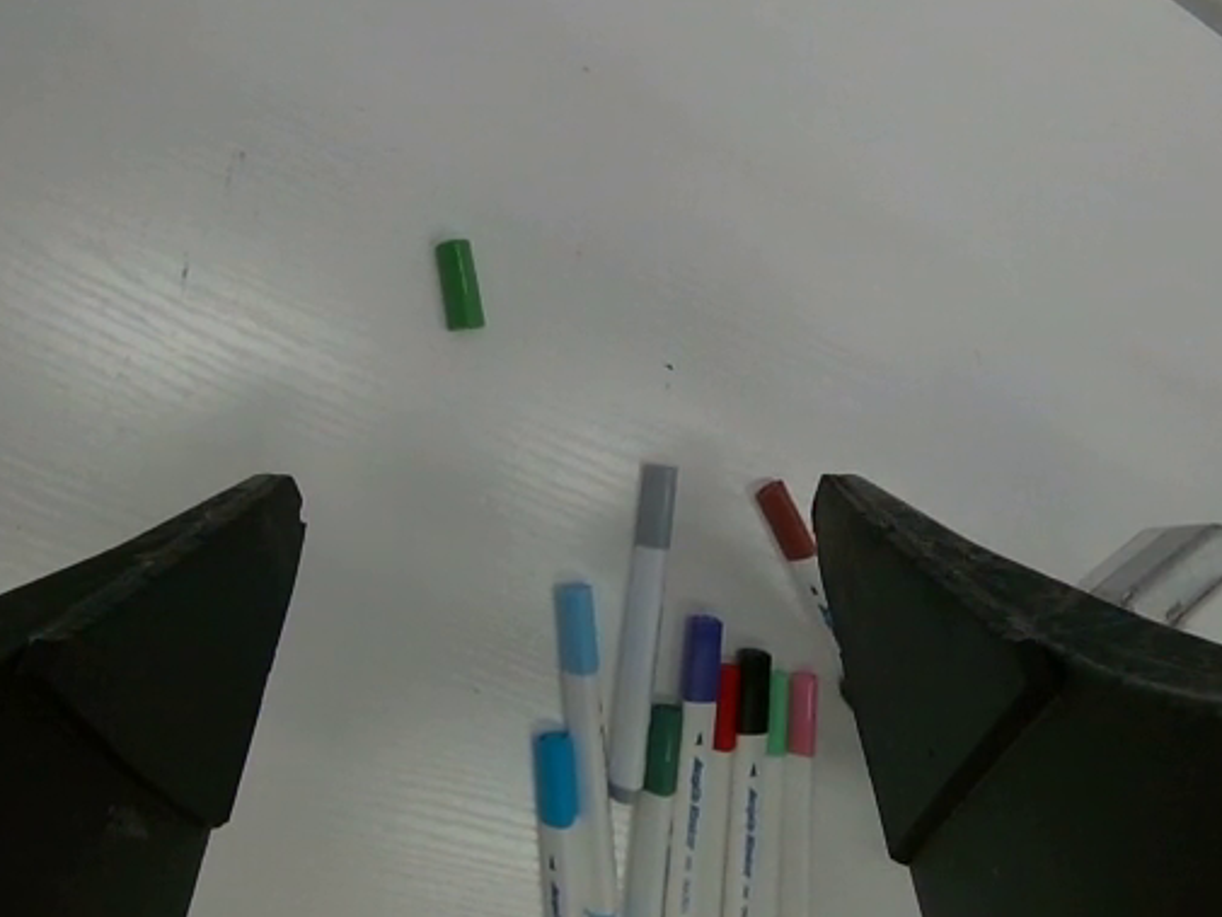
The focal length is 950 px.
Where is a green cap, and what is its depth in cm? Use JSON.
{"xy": [669, 714], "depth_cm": 34.2}
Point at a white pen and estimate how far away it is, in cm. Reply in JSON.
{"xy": [659, 482], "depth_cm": 34.7}
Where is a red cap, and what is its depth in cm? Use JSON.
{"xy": [775, 506], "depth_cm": 36.2}
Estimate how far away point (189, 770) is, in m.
0.110
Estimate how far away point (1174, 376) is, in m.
0.438
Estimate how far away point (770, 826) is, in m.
0.356
